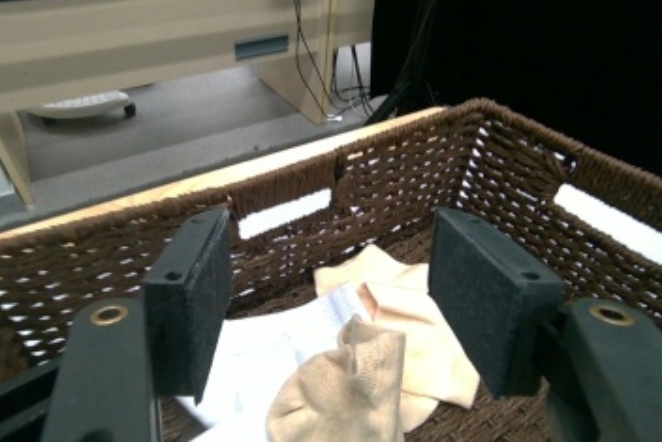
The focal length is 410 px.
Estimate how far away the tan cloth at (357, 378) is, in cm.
22.6
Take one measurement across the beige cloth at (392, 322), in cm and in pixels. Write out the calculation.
True size ≈ 12.7 cm
Endpoints: (360, 254), (433, 411)
Size in pixels = √((433 − 360)² + (411 − 254)²) = 173 px
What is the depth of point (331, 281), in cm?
32.2
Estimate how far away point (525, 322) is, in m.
0.070
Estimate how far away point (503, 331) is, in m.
0.072
